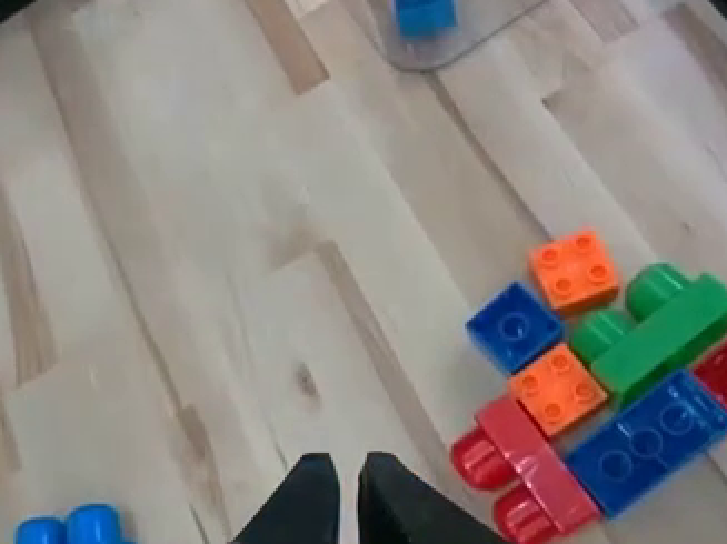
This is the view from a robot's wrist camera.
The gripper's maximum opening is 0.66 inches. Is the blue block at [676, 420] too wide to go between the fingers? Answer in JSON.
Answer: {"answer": true}
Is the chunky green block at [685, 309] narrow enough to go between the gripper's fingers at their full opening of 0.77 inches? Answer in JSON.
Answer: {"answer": false}
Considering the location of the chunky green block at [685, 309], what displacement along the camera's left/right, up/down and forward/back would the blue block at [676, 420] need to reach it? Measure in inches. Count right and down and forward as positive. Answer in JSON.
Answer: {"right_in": 0, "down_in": -2, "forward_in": 0}
